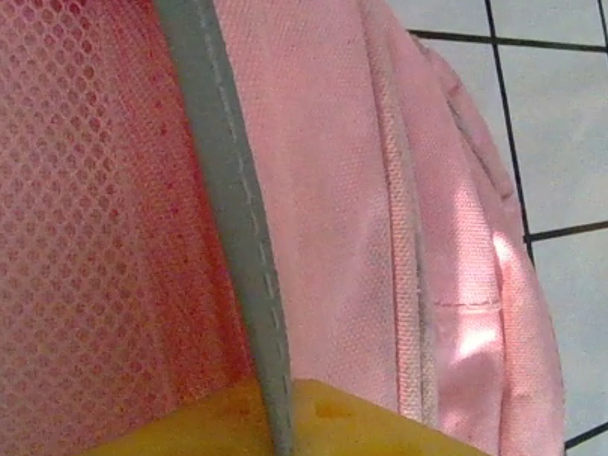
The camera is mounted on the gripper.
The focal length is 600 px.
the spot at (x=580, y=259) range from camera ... 31.9 cm
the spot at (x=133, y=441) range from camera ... 7.1 cm
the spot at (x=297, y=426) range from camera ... 7.5 cm
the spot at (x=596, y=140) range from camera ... 33.7 cm
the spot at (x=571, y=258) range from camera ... 31.4 cm
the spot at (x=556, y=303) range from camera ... 30.4 cm
